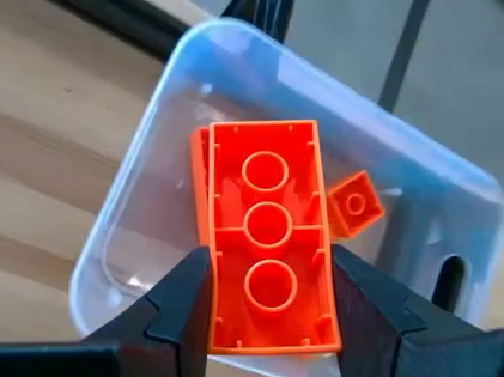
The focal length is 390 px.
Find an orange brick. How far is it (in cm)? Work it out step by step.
Location: (265, 220)
Endpoints: (254, 122), (275, 353)
Size in the image = √((275 − 254)² + (353 − 122)²) = 232 px
True size ≈ 6.2 cm
Distance = focal length × true size / size in the image = 390 × 6.2 / 232 = 10.4 cm
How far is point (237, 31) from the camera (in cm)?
15.9
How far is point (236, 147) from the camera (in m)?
0.113
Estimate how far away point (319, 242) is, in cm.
10.2
